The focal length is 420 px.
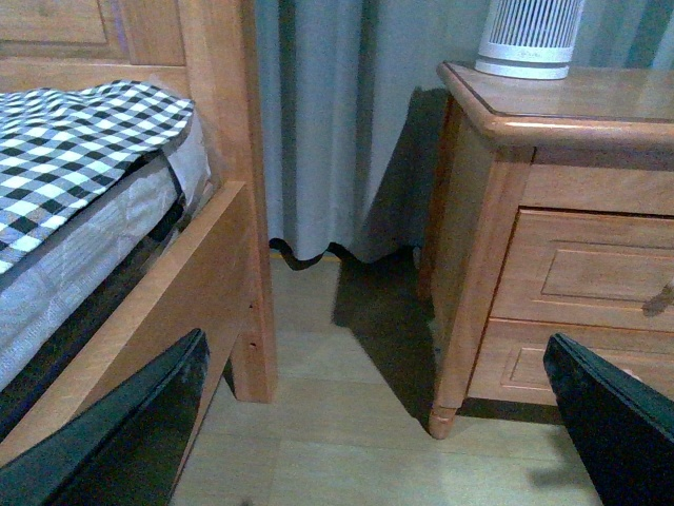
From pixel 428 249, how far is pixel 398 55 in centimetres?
36.5

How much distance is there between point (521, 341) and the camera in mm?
523

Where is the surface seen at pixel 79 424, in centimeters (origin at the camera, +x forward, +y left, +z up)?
(6.8, 4.2, -2.7)

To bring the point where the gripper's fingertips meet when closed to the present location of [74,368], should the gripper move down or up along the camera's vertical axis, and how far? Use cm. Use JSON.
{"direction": "down", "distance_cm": 4.0}

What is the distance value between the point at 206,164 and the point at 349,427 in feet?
1.484

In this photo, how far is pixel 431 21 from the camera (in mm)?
749

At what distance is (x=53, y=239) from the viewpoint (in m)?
0.239

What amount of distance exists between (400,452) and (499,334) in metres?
0.244

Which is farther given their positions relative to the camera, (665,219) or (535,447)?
(535,447)

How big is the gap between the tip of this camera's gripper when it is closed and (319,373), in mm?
673

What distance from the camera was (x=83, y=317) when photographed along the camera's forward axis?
267 millimetres

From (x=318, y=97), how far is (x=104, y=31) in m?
0.450

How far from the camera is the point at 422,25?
756 millimetres

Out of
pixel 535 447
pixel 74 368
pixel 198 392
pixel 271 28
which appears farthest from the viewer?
pixel 271 28

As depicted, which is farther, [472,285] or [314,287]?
[314,287]

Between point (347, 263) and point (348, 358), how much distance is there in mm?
347

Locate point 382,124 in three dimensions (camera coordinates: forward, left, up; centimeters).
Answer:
(83.6, -9.2, 26.7)

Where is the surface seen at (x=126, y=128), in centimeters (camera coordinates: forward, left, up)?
(34.5, 17.3, 10.8)

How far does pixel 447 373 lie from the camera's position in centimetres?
55.9

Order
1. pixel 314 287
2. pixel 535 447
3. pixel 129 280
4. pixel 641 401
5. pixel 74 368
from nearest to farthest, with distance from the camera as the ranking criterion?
pixel 641 401
pixel 74 368
pixel 129 280
pixel 535 447
pixel 314 287

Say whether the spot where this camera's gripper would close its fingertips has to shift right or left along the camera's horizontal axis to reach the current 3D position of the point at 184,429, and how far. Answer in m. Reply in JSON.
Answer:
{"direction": "left", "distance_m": 0.041}

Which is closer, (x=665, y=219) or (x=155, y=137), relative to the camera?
(x=155, y=137)

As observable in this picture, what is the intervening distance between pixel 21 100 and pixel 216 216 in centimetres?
21.3

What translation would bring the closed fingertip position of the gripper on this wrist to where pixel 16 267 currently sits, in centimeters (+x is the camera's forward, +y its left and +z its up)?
(11.2, 17.3, 1.7)

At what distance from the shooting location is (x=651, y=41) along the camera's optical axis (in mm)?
741

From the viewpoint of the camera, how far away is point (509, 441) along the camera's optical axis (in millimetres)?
637

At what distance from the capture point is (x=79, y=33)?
429mm
